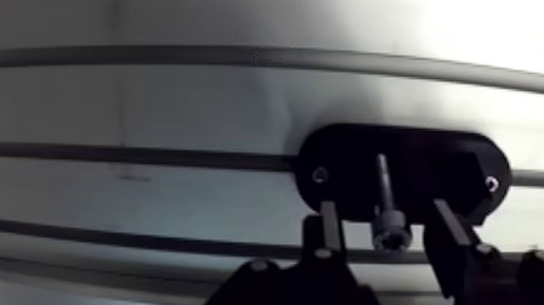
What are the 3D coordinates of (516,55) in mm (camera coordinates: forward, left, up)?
(189, -111, 46)

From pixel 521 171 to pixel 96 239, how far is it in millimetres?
233

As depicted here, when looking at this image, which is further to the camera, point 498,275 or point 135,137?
point 135,137

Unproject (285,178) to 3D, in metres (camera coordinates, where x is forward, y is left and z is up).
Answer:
(0.220, -0.007, -0.012)

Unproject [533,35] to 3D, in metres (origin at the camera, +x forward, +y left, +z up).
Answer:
(0.185, -0.119, 0.055)

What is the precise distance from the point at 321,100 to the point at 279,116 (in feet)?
0.07

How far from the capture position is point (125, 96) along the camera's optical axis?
0.21 meters

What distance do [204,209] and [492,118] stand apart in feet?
0.48

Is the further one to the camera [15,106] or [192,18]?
[15,106]

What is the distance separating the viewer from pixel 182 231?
0.23 meters

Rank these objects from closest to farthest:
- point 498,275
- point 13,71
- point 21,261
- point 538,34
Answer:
point 498,275 → point 538,34 → point 13,71 → point 21,261

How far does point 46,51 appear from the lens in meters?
0.21

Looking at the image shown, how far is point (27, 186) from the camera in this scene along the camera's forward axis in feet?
0.76

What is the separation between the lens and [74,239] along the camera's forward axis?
0.808ft

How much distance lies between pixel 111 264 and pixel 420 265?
0.17 m

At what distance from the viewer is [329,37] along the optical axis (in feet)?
0.64

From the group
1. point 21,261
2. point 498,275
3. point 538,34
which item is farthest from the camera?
point 21,261

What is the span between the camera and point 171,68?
20.4cm

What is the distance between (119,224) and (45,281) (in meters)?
0.07

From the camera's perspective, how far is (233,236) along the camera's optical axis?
234mm

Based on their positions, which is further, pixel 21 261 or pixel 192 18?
pixel 21 261

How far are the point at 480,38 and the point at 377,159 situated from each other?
0.07 meters

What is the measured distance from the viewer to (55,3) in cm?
19.4
